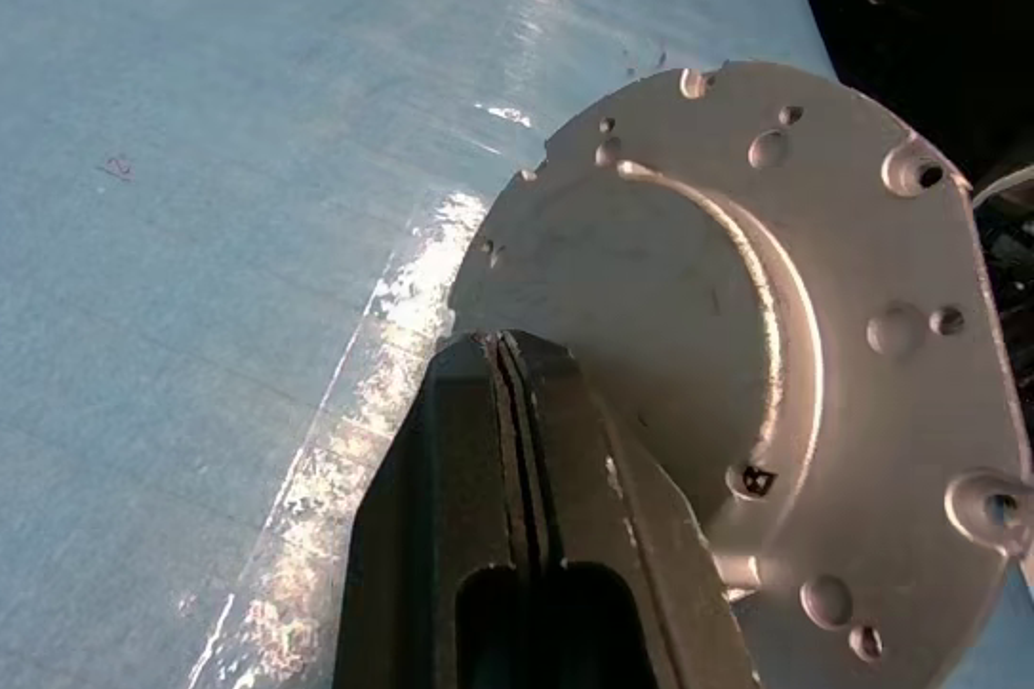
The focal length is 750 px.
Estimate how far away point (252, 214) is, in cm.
21.3
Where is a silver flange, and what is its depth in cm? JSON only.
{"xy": [749, 250], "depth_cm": 9.1}
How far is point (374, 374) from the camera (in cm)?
19.0
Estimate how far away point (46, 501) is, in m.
0.145
